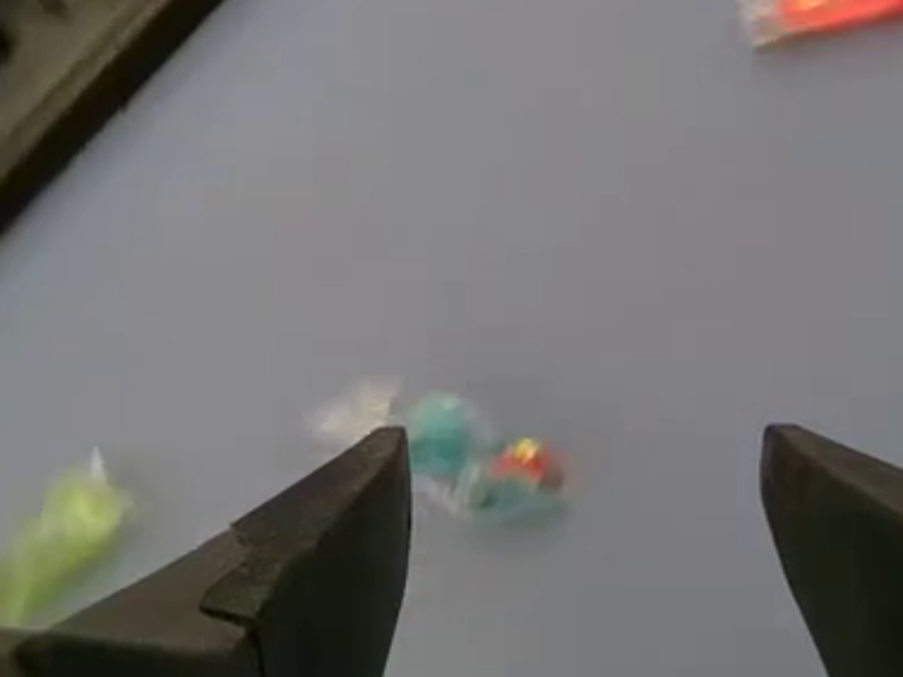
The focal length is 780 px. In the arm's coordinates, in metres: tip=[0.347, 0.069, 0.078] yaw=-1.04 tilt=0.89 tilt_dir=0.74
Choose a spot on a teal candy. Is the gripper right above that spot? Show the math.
Teal candy: at (469, 466)
Where the gripper would land: (643, 593)
Offset right in the picture ~ -0.038 m
Offset up in the picture ~ 0.028 m
Picture right, in the arm's axes = (cos(yaw), sin(yaw)) = (cos(-1.04), sin(-1.04)) = (0.506, -0.862)
Picture up, in the arm's axes = (-sin(yaw), cos(yaw)) = (0.862, 0.506)
Move = offset right * picture right + offset up * picture up = -0.038 * (0.506, -0.862) + 0.028 * (0.862, 0.506) = (0.005, 0.047) m
Target = tip + move = (0.347, 0.069) + (0.005, 0.047) = (0.352, 0.116) m
Distance to move = sqrt(0.005**2 + 0.047**2) = 0.047 m
Lined up (within 0.02 m)? 0.047 >= 0.02, so no
